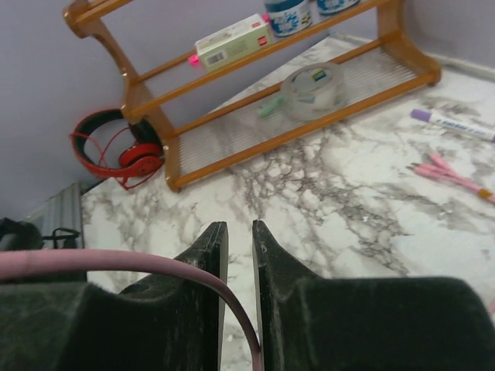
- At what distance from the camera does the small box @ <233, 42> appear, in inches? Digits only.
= 17.8
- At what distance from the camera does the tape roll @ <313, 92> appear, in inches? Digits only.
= 20.1
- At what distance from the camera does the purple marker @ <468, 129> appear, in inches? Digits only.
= 16.3
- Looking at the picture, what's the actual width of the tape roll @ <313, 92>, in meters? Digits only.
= 0.106
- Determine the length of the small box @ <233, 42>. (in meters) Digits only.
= 0.113
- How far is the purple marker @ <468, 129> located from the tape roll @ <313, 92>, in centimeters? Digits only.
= 23.1
